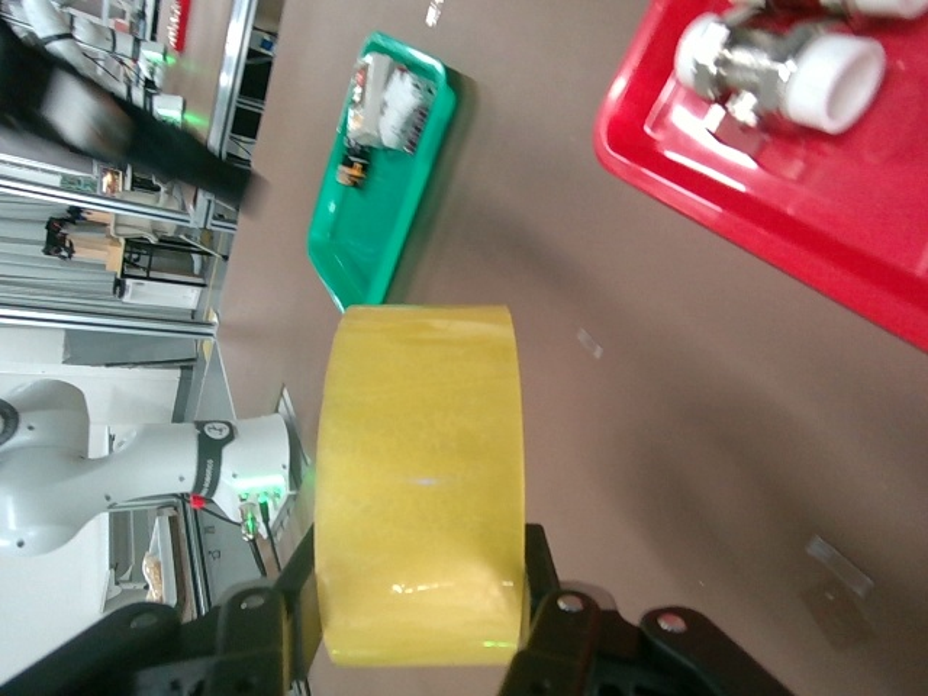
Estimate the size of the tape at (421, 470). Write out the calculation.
Real span: about 9.1 cm
Opposite edges: (419, 308), (419, 664)
Span in the image = 664 - 308 = 356 px
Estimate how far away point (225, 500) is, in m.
0.92
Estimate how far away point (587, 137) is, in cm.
45.2
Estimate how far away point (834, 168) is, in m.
0.30
